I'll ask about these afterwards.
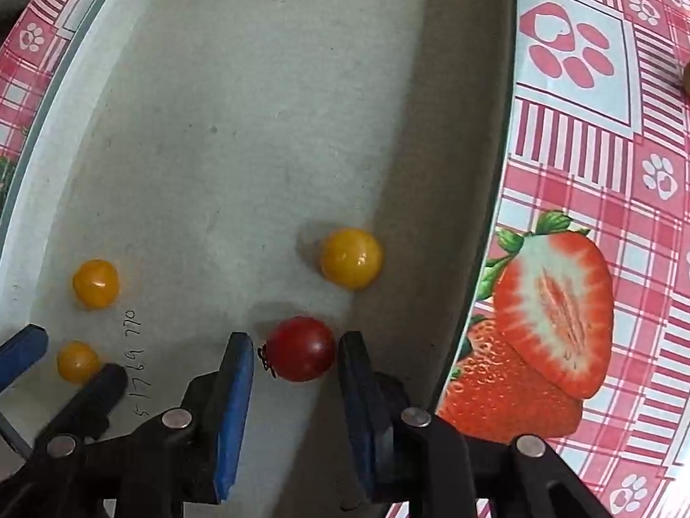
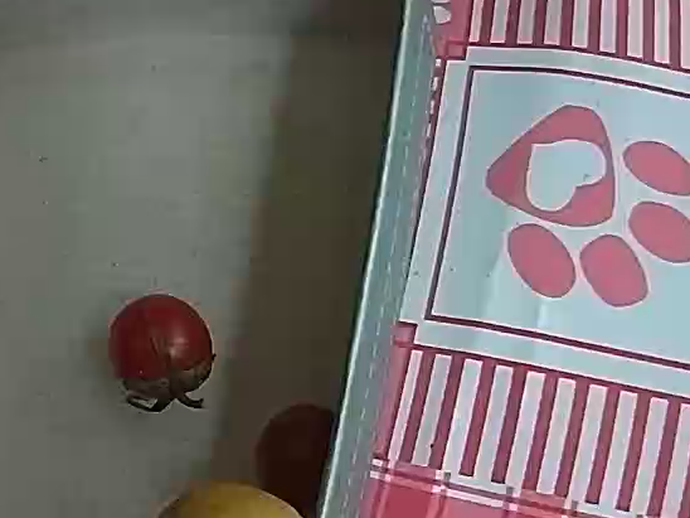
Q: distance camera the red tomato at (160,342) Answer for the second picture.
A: 15.6 centimetres
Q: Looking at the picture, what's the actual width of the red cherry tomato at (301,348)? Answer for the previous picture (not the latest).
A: 2.2 centimetres
